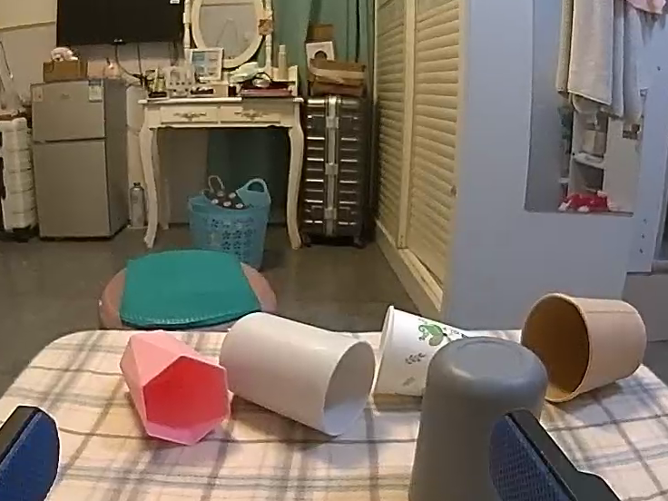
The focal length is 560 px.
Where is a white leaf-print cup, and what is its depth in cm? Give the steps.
Pixel: (405, 353)
Opposite edges: (410, 396), (434, 320)
Size in the image = √((434 - 410)² + (396 - 320)²) = 80 px
Real size ≈ 6.2 cm
Depth = focal length · real size / size in the image = 560 · 6.2 / 80 = 43.4 cm
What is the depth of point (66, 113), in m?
2.587
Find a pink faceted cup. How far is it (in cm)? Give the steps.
Pixel: (171, 388)
Opposite edges: (131, 400), (223, 366)
Size in the image = √((223 - 131)² + (400 - 366)²) = 98 px
Real size ≈ 6.7 cm
Depth = focal length · real size / size in the image = 560 · 6.7 / 98 = 38.3 cm
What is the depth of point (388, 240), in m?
2.519
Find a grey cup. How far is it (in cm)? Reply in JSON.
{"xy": [468, 437], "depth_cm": 27.2}
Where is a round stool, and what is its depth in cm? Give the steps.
Pixel: (189, 287)
Opposite edges: (104, 295), (267, 283)
Size in the image = √((267 - 104)² + (295 - 283)²) = 163 px
Real size ≈ 24.5 cm
Depth = focal length · real size / size in the image = 560 · 24.5 / 163 = 84.2 cm
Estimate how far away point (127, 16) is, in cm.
275.4
